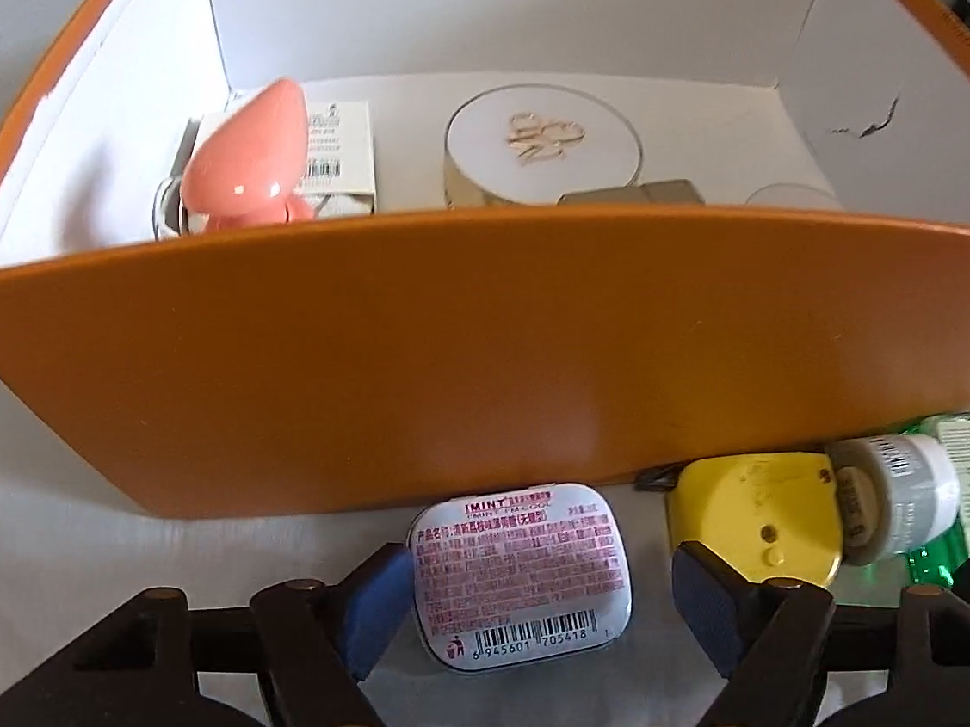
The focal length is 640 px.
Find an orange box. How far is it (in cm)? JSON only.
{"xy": [402, 378], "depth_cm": 11.2}
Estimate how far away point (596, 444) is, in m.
0.157
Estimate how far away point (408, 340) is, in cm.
10.1
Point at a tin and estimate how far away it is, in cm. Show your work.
Position in the image: (521, 583)
Opposite edges: (506, 492), (534, 661)
Apparent span = √((534 - 506)² + (661 - 492)²) = 171 px
Real span ≈ 3.7 cm
Distance = focal length × real span / apparent span = 640 × 3.7 / 171 = 13.8 cm
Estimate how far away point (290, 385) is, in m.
0.106
